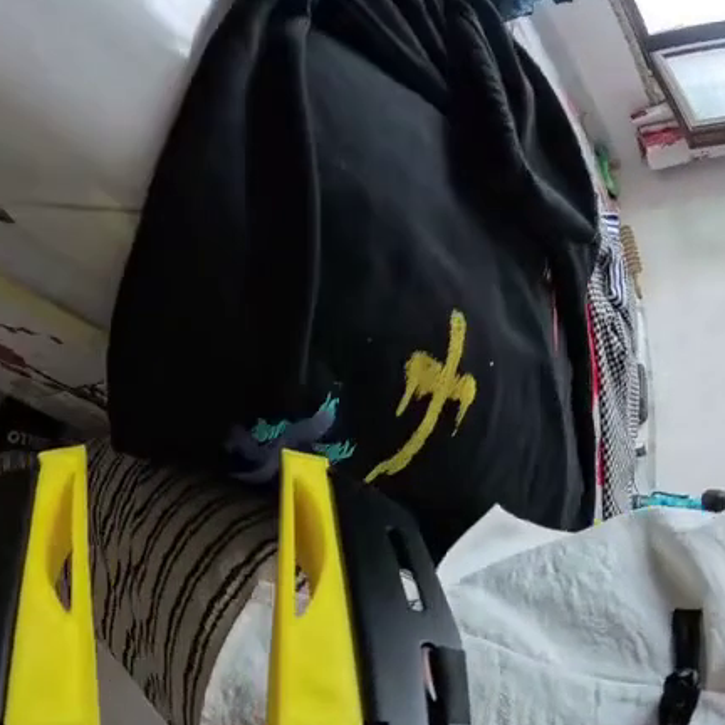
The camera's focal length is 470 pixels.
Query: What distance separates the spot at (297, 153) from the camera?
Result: 215 millimetres.
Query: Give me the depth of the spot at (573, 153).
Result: 499 millimetres.
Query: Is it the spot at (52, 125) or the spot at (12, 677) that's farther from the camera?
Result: The spot at (52, 125).
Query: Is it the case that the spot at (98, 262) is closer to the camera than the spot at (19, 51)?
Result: No.
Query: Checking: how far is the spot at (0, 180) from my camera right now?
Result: 148 millimetres.
